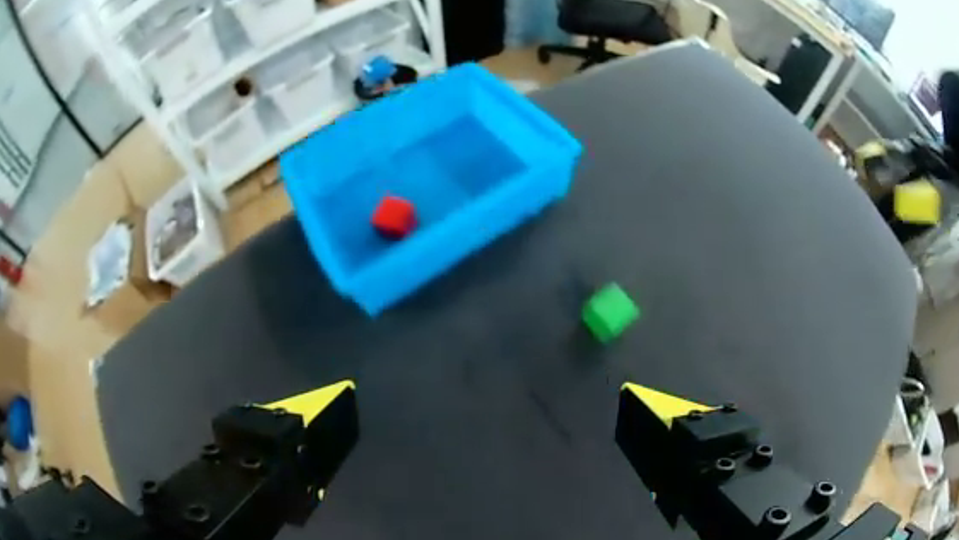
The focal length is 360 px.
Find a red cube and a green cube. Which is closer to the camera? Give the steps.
Red cube: pixel (394, 221), depth: about 30.4 cm
Green cube: pixel (611, 308), depth: about 26.9 cm
Compare the depths: 26.9 < 30.4
Closer: green cube
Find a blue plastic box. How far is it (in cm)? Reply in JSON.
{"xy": [455, 144], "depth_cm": 38.5}
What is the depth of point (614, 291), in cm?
27.6
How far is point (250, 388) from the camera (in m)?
0.261
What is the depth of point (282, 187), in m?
1.307
